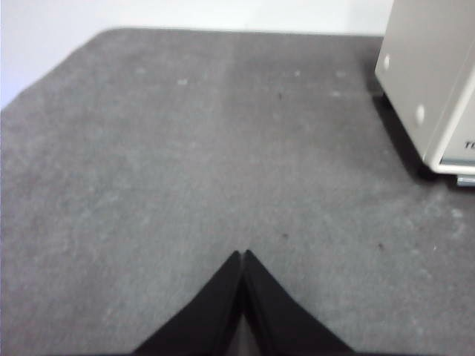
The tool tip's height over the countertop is 10.6 cm.
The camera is 20.6 cm above the countertop.
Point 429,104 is 7.2 cm above the countertop.
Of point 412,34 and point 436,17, point 436,17 is higher.
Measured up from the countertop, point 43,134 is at 0.0 cm.
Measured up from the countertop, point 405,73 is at 7.1 cm.
